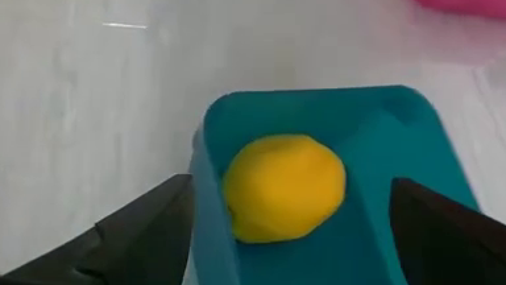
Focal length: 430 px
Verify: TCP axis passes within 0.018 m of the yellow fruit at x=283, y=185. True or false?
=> false
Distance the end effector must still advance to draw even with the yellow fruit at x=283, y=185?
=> 2.5 in.
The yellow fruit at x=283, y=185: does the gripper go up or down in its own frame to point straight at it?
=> Down.
